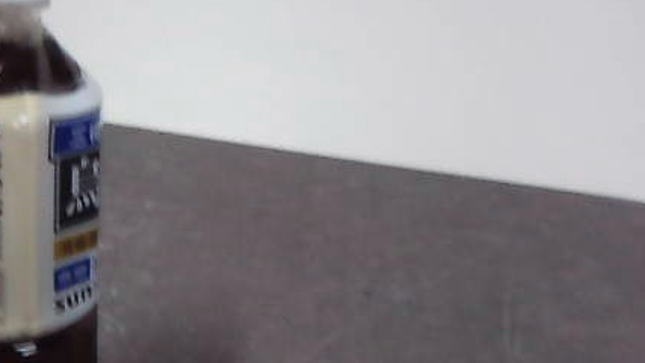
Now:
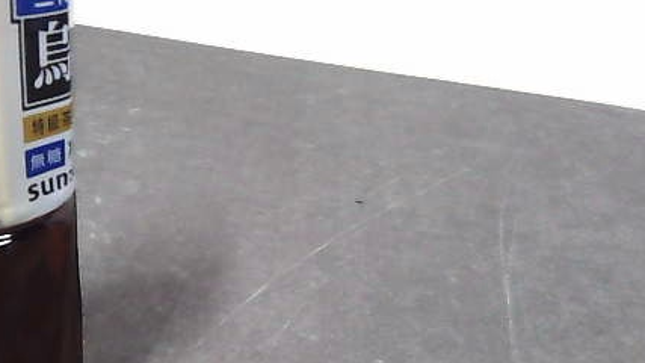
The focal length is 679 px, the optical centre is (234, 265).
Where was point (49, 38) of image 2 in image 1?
[81, 173]
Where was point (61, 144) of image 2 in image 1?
[87, 262]
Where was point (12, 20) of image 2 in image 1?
[50, 160]
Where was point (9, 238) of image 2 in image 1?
[35, 348]
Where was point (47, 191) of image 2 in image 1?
[72, 304]
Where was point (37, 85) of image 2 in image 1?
[68, 213]
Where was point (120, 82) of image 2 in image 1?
[137, 176]
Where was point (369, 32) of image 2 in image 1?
[374, 128]
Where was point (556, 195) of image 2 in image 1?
[559, 287]
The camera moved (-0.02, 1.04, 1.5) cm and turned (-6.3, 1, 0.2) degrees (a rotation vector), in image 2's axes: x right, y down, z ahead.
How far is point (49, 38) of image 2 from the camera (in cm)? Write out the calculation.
Same point in image 1: (81, 173)
Lens distortion: small
Without the rotation = (81, 173) rotated by (6.3, -1, -0.2) degrees = (65, 96)
Parallax in y = 96 - 38 = 58 px
Pixels from centre = 96 - 265 = -169 px
Depth = (focal length * move down - pixels from centre * move ahead) / parallax = (679 * 1.04 - (-169) * 1.5) / 58 = (706.16 - (-253.5)) / 58 = 959.66 / 58 = 16.5 cm
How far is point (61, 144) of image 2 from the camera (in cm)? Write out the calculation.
Same point in image 1: (87, 262)
Lens distortion: small
Without the rotation = (87, 262) rotated by (6.3, -1, -0.2) degrees = (73, 187)
Parallax in y = 187 - 144 = 43 px
Pixels from centre = 187 - 265 = -78 px
Depth = (focal length * move down - pixels from centre * move ahead) / parallax = (679 * 1.04 - (-78) * 1.5) / 43 = (706.16 - (-117)) / 43 = 823.16 / 43 = 19.1 cm
